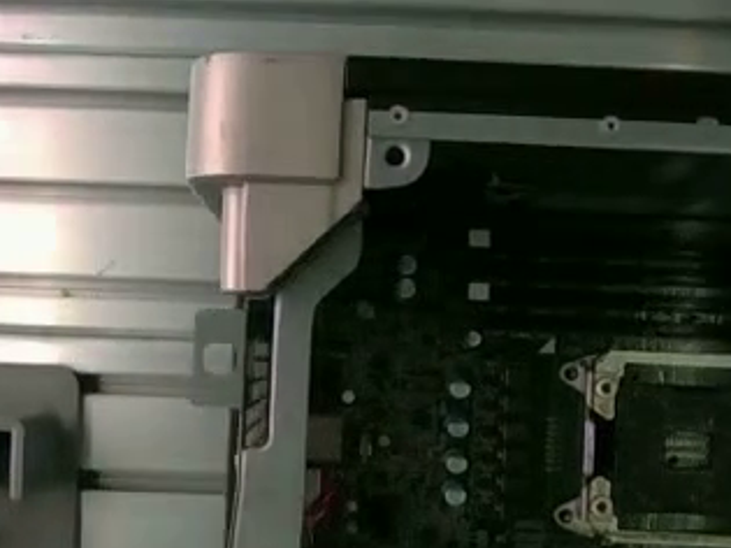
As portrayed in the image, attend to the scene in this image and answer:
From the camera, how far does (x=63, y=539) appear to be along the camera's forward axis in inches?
14.36

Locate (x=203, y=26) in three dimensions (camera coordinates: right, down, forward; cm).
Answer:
(-6.9, -10.4, 39.3)

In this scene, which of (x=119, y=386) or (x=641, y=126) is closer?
(x=641, y=126)

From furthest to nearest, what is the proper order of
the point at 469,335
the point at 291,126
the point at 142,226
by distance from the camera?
the point at 142,226
the point at 469,335
the point at 291,126

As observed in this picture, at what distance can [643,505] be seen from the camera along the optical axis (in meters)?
0.36

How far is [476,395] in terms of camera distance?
1.186ft

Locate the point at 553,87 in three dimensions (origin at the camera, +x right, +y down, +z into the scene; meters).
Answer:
(0.044, -0.043, 0.221)

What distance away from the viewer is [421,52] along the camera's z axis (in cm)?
39.8

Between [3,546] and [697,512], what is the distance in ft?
0.91

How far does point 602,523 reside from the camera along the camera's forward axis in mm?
360

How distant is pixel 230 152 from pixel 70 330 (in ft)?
0.63

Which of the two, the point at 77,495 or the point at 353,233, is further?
the point at 77,495

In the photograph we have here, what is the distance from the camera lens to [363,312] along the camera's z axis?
362 millimetres

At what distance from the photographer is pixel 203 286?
1.258 feet

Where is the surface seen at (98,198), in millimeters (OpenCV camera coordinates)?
(-112, -31, 384)

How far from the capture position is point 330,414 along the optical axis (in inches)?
13.06

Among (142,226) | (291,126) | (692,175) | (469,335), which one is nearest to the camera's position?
(291,126)

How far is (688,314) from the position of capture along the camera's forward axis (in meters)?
0.37

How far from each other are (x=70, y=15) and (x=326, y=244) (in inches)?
8.88

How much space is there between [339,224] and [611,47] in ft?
0.74

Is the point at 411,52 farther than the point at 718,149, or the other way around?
the point at 411,52

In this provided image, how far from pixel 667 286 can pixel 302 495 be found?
206mm

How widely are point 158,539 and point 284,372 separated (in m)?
0.18
